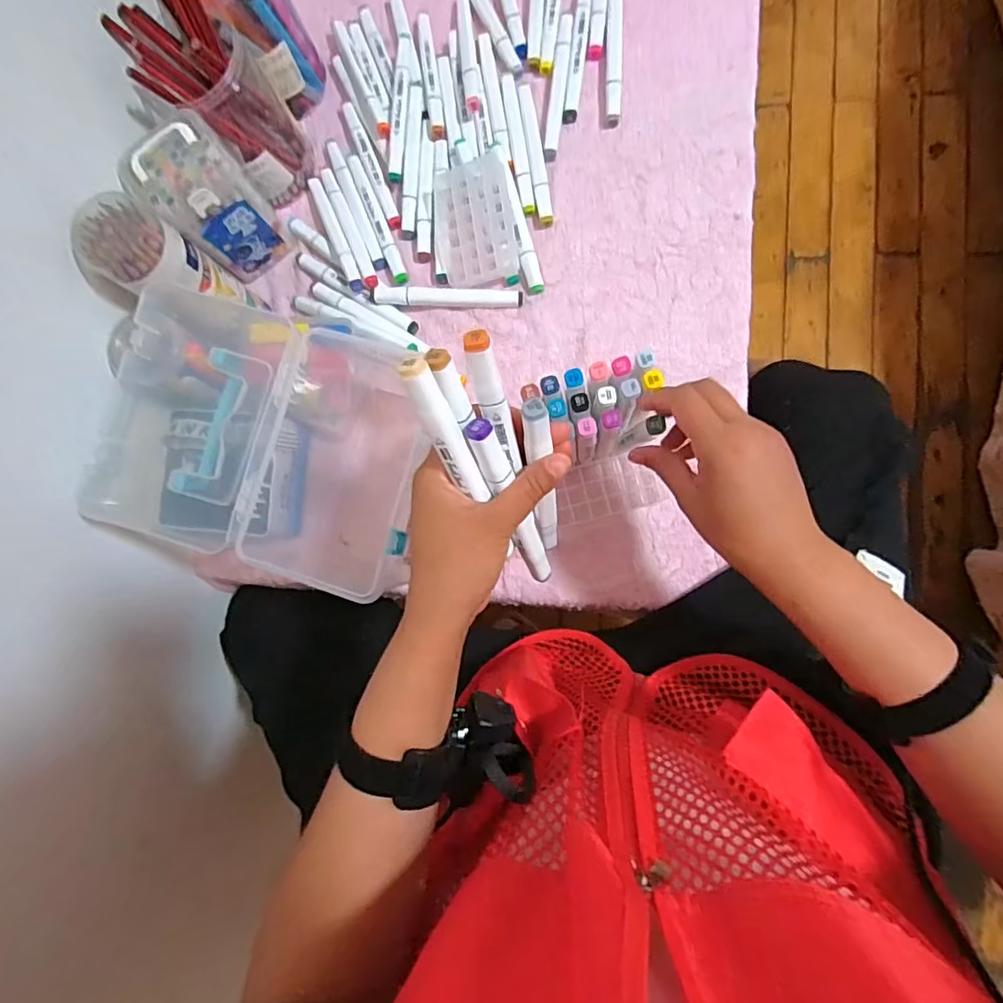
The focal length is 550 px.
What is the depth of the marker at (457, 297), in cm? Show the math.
Edge pixels: (372, 295), (522, 301)
Real span parallel to the image plane ~ 15.2 cm
Span in pixels = sqrt((522 - 372)**2 + (301 - 295)**2) = 150 px
Distance from the camera = focal length * real span / span in pixels = 550 * 15.2 / 150 = 55.7 cm
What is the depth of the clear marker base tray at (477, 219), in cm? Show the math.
Edge pixels: (463, 163), (484, 286)
Real span parallel to the image plane ~ 12.5 cm
Span in pixels = sqrt((484 - 463)**2 + (286 - 163)**2) = 125 px
Distance from the camera = focal length * real span / span in pixels = 550 * 12.5 / 125 = 55.0 cm
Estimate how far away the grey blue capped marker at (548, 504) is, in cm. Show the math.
Edge pixels: (532, 396), (551, 550)
Real span parallel to the image plane ~ 10.0 cm
Span in pixels = sqrt((551 - 532)**2 + (550 - 396)**2) = 155 px
Distance from the camera = focal length * real span / span in pixels = 550 * 10.0 / 155 = 35.5 cm
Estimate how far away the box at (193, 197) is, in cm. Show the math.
Edge pixels: (146, 136), (265, 273)
Real span parallel to the image plane ~ 17.3 cm
Span in pixels = sqrt((265 - 146)**2 + (273 - 136)**2) = 181 px
Distance from the camera = focal length * real span / span in pixels = 550 * 17.3 / 181 = 52.6 cm
